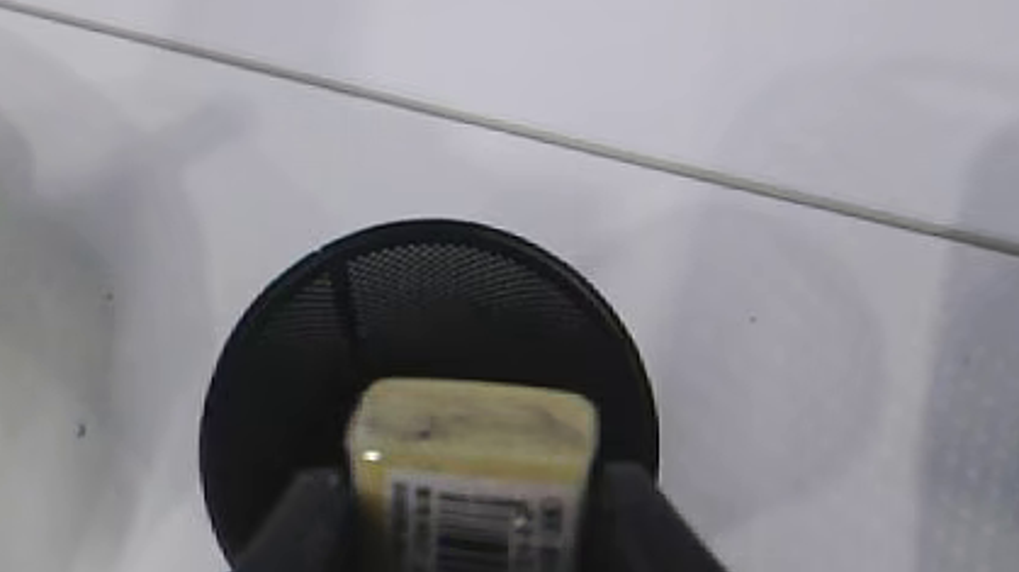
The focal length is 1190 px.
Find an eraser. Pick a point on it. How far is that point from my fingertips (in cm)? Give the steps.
Where the fingertips would meet: pixel (462, 502), depth: about 12.1 cm
Eraser: pixel (470, 546), depth: about 10.7 cm
Ahead = object depth - fingertip depth = 10.7 - 12.1 = -1.4 cm
Right of the fingertips: about 0.1 cm
Down from the fingertips: about 0.1 cm
Straight-line distance = sqrt(ahead^2 + right^2 + down^2) = sqrt((-1.4)^2 + 0.1^2 + 0.1^2) = 1.4 cm
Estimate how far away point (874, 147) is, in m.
0.35
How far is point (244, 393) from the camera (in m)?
0.23
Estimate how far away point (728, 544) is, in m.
0.31
